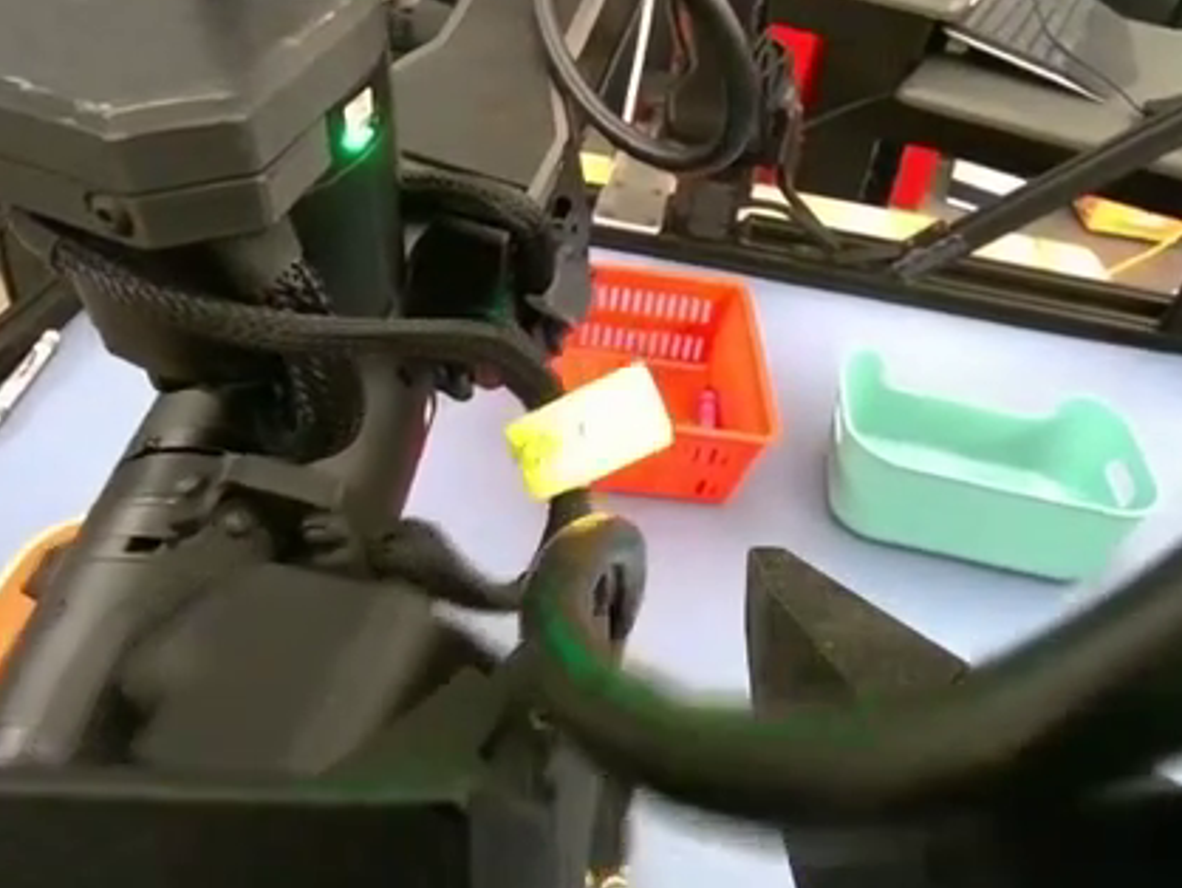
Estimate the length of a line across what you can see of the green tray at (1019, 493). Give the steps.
Real span ≈ 15.2 cm
Opposite edges: (835, 438), (1152, 507)
Span in pixels = √((1152 - 835)² + (507 - 438)²) = 324 px
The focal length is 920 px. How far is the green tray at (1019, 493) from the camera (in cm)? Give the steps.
Depth = focal length × real span / span in pixels = 920 × 15.2 / 324 = 43.2 cm
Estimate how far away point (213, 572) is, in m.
0.148
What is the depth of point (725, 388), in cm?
52.4
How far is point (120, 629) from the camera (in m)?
0.141
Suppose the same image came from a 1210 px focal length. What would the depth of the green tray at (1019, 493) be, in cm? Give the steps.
Depth = focal length × real span / span in pixels = 1210 × 15.2 / 324 = 56.8 cm
